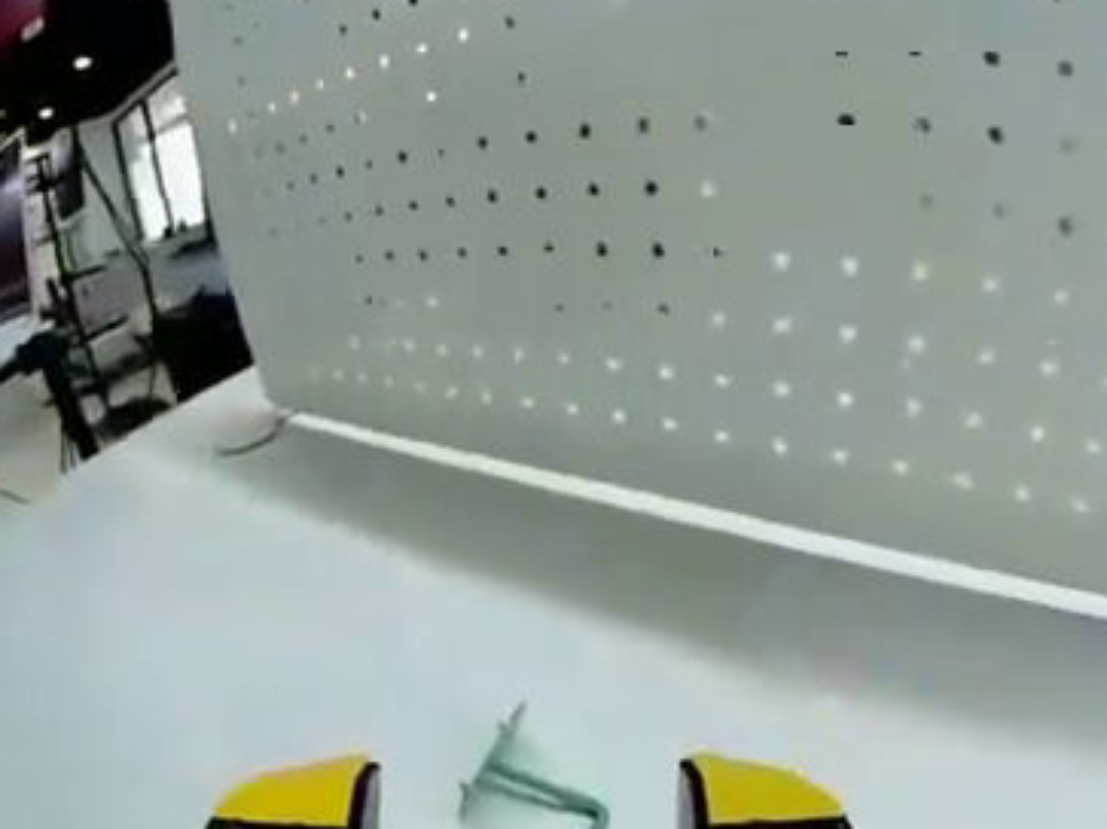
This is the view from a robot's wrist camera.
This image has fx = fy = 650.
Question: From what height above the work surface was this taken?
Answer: 18.3 centimetres.

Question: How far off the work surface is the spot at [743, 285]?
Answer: 11.3 centimetres.

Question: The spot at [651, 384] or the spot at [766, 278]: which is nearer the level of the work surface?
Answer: The spot at [651, 384].

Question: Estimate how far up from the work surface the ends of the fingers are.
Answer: 7.0 centimetres.

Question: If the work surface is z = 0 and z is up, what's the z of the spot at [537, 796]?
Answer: 0.0 centimetres.

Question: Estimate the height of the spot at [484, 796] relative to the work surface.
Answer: 0.0 centimetres.

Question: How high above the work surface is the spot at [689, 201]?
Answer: 14.5 centimetres.

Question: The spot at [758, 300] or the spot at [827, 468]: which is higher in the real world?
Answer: The spot at [758, 300].

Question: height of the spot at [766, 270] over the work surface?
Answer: 12.0 centimetres.

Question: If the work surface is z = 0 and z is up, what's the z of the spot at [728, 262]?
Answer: 12.2 centimetres.

